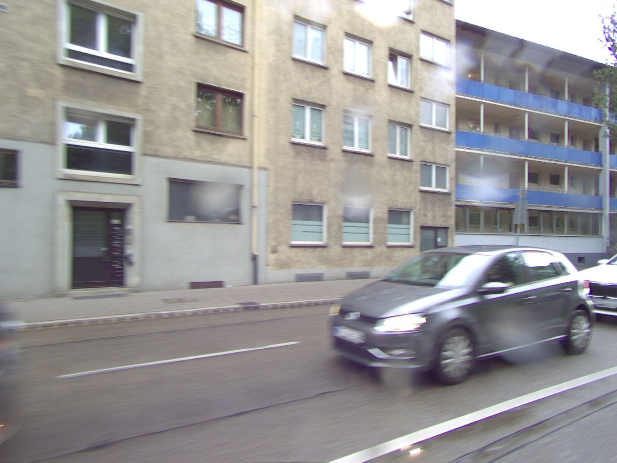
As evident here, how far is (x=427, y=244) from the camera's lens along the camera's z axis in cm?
1714

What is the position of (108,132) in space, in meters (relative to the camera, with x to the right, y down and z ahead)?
(-6.44, -3.06, 12.01)

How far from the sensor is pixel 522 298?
4.75 m

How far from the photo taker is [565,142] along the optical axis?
2582 centimetres

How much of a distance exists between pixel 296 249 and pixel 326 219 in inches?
65.5

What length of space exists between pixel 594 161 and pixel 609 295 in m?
22.0

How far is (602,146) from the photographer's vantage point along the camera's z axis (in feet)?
81.2

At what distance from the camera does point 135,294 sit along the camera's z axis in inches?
377

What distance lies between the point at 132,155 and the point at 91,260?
9.86ft

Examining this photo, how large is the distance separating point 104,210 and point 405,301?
907 cm

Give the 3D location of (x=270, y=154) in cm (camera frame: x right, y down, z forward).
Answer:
(-129, -250, 1287)

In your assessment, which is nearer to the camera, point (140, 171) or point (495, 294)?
point (495, 294)

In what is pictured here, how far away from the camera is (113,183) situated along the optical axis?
10044 millimetres

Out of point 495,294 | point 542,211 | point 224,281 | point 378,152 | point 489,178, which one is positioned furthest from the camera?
point 542,211

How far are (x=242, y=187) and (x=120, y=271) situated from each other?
4367 mm

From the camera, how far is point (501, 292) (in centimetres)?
450

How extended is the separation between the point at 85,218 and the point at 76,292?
6.21 feet

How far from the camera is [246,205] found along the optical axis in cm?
1235

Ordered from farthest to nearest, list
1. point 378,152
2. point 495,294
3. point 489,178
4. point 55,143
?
point 489,178, point 378,152, point 55,143, point 495,294

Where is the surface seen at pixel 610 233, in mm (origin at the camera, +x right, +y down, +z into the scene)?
(19216, 114, 25065)

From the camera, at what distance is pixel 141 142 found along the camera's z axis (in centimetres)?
1044

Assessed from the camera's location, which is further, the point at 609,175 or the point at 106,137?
the point at 609,175
